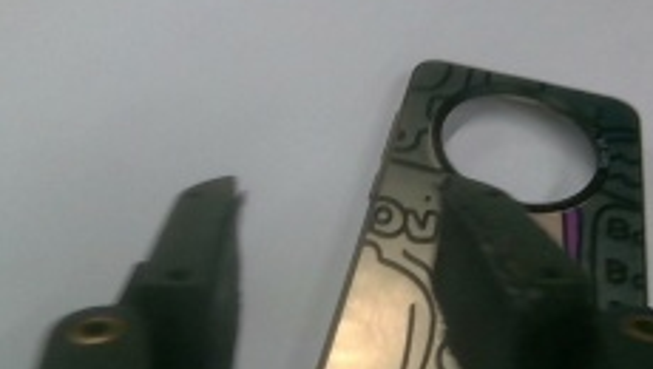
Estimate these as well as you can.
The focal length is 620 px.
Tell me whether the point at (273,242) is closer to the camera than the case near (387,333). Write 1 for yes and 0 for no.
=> 0
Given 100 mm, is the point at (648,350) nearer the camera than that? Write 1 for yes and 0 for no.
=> 1
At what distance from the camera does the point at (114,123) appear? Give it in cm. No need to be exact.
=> ~22 cm
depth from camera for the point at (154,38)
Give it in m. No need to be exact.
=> ~0.25 m
